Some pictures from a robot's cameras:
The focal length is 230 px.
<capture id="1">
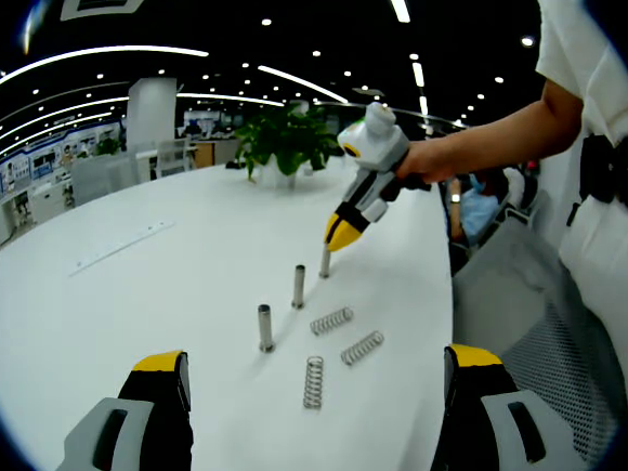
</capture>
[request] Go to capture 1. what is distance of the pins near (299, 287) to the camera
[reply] 26.8 cm
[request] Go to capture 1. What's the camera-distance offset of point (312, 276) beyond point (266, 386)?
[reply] 17.2 cm
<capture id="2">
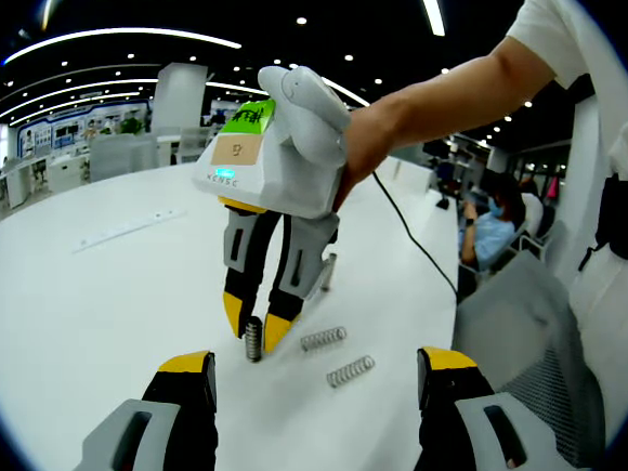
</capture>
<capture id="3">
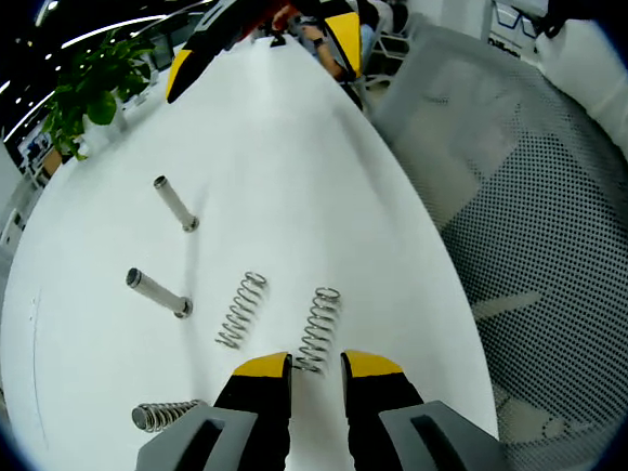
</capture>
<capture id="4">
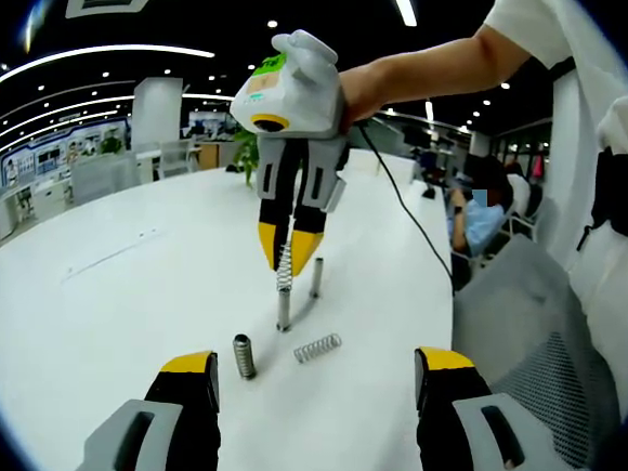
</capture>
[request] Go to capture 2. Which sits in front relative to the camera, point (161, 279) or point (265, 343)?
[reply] Point (265, 343)
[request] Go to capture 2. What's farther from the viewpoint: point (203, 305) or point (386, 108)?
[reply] Point (203, 305)
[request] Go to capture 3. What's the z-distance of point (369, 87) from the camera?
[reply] 212.1 cm
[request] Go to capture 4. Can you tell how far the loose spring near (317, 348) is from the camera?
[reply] 23.6 cm
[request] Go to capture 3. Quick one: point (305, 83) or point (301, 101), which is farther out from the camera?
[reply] Point (305, 83)
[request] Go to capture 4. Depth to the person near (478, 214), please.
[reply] 92.8 cm
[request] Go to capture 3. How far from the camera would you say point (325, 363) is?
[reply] 12.4 cm
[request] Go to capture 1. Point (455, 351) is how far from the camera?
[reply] 8.5 cm
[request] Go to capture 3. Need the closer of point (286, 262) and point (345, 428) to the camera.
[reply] Point (345, 428)
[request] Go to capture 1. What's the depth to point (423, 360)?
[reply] 21.3 cm
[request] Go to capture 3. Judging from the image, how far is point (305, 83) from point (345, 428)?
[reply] 49.1 cm
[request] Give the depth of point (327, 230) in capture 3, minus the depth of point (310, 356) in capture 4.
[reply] -4.7 cm
